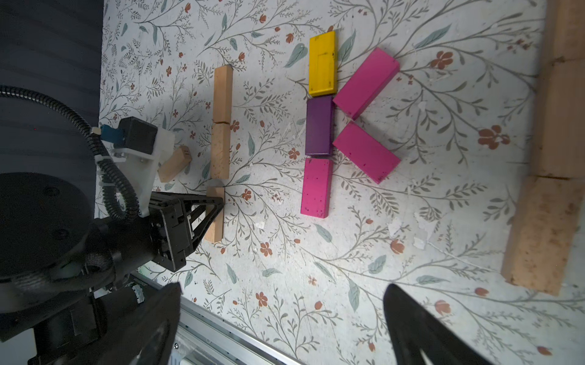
Looking at the wrist camera feed, what's the up/down separation between the magenta block near (378, 69) and the gripper's pointing line? (in inches) Answer in JSON. Count up as positive.
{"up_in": 3}

How far should you strafe to line up with the magenta block near (378, 69)? (in inches) Answer in JSON. Positive means right.
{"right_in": 4}

How far are the tips of the gripper jaws from the purple block near (320, 105)? (in inches) Answer in JSON.
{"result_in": 7}

Would you say the end effector should go up or down, in its camera view, to point directly at the yellow block near (321, 43)? Answer in JSON.
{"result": "up"}

Does the yellow block near (321, 43) appear on the left or right relative to the tool tip? Answer in JSON.
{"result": "right"}

